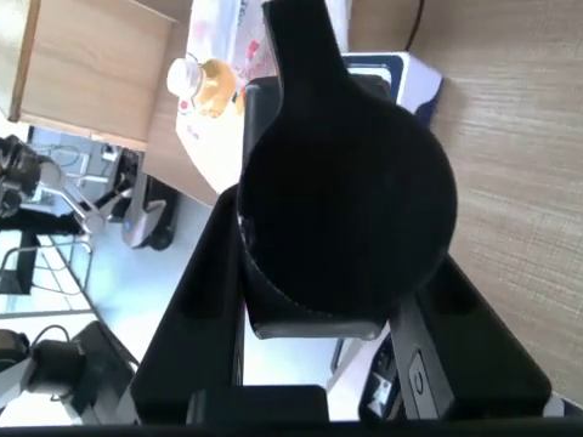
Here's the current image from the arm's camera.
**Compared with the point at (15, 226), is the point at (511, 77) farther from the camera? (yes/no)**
No

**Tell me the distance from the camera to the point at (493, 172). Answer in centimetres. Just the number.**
36

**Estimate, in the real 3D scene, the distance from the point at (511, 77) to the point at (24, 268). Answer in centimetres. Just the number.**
335

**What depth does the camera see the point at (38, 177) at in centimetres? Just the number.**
156

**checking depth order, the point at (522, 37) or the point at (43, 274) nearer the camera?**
point at (522, 37)

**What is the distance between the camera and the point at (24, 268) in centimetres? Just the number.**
285

